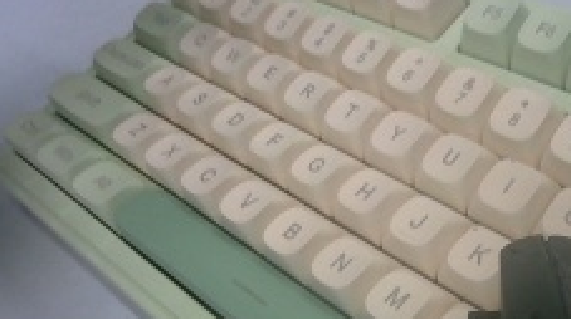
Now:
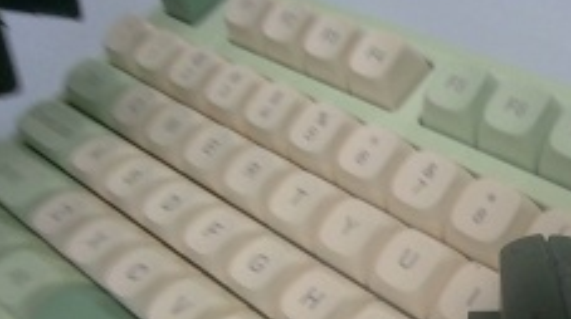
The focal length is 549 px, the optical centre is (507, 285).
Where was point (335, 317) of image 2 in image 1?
[385, 206]
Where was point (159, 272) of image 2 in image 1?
[227, 175]
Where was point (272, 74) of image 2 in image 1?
[323, 12]
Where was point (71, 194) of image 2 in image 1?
[144, 115]
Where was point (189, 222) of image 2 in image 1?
[253, 134]
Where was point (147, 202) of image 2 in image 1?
[214, 118]
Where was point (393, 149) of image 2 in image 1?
[436, 69]
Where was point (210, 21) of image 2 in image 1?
out of view
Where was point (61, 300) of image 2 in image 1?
[140, 200]
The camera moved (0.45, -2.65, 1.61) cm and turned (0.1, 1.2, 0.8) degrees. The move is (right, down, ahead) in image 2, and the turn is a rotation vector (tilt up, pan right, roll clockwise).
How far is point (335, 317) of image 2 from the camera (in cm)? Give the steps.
Match in image 1: (385, 206)
Lens distortion: small
Without the rotation = (385, 206) rotated by (-0.1, -1.2, -0.8) degrees = (372, 208)
Disparity in y = 208 - 317 = -109 px
Pixels from centre = 208 - 285 = -77 px
Depth = (focal length * move down - pixels from centre * move ahead) / disparity = (549 * (-2.65) - (-77) * 1.61) / (-109) = (-1454.85 - (-123.97)) / (-109) = -1330.88 / (-109) = 12.2 cm
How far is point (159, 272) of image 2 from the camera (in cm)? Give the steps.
Match in image 1: (227, 175)
Lens distortion: small
Without the rotation = (227, 175) rotated by (-0.1, -1.2, -0.8) degrees = (211, 179)
Disparity in y = 179 - 272 = -93 px
Pixels from centre = 179 - 285 = -106 px
Depth = (focal length * move down - pixels from centre * move ahead) / disparity = (549 * (-2.65) - (-106) * 1.61) / (-93) = (-1454.85 - (-170.66)) / (-93) = -1284.19 / (-93) = 13.8 cm
